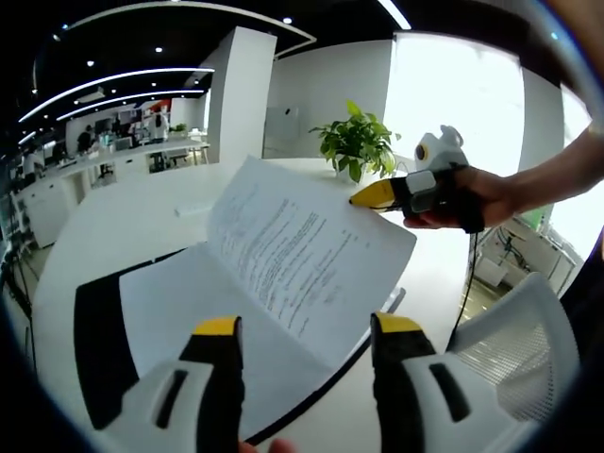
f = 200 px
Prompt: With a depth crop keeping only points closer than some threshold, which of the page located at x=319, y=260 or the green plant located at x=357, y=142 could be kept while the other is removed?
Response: the page

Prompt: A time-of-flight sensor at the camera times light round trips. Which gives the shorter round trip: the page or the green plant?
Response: the page

